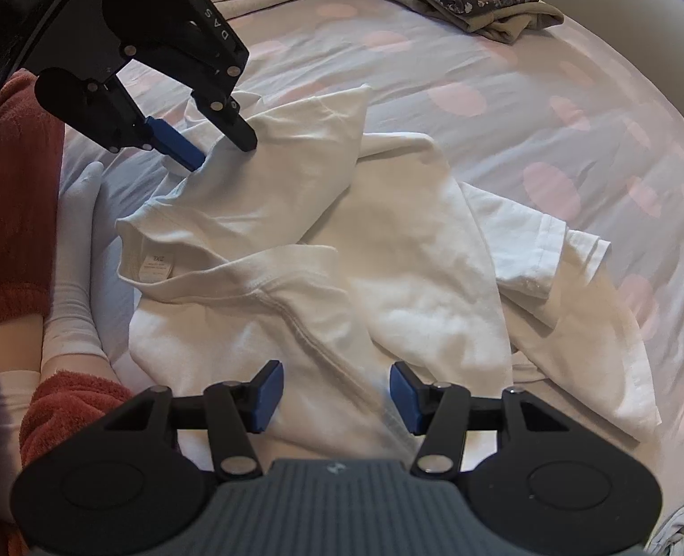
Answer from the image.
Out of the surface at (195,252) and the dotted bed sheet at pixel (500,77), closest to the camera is the surface at (195,252).
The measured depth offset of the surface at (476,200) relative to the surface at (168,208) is forty-six millimetres.
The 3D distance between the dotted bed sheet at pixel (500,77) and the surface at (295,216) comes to three hundred sixty-two millimetres.
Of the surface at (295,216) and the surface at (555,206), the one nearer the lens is the surface at (295,216).
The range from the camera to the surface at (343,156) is two hundred eighteen millimetres.
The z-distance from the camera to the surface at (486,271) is two hundred six millimetres.
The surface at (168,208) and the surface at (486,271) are two hundred seven millimetres apart.
